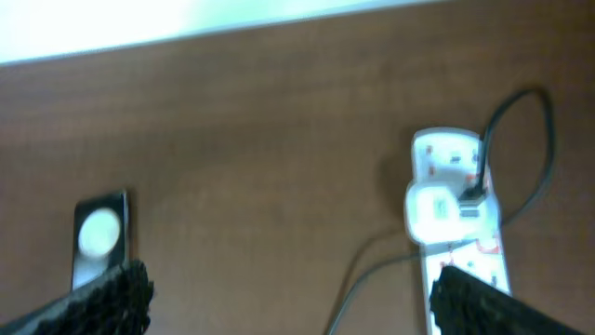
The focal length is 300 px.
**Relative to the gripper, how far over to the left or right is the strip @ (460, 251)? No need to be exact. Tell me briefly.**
Probably 14 centimetres to the right.

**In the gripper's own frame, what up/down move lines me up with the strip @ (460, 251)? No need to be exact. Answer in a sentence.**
Go 10 centimetres down.

